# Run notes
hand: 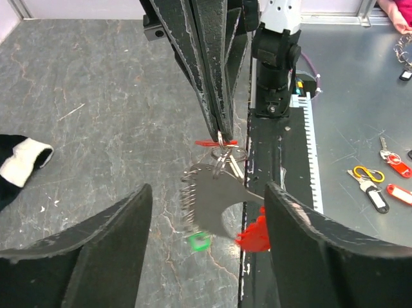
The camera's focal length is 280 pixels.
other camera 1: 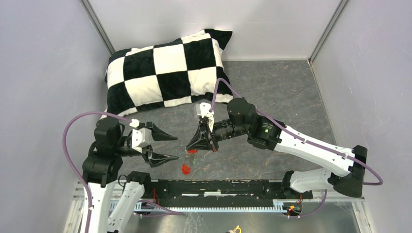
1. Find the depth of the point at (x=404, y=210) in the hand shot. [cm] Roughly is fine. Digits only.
44
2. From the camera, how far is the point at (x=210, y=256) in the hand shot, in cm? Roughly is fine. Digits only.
43
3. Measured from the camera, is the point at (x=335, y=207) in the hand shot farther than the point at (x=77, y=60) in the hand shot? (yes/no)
no
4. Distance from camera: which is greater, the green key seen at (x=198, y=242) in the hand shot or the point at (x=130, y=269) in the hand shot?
green key seen at (x=198, y=242) in the hand shot
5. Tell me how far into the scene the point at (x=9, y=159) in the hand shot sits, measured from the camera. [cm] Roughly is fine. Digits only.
50
